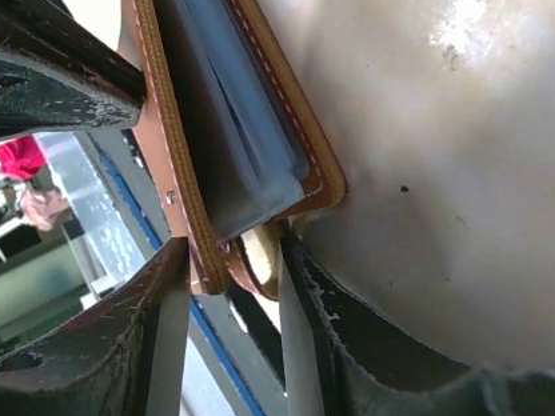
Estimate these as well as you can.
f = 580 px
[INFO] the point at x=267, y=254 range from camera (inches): 5.9
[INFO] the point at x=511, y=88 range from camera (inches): 2.7
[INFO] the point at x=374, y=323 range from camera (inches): 3.7
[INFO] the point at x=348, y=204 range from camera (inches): 4.6
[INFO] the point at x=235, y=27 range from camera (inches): 4.3
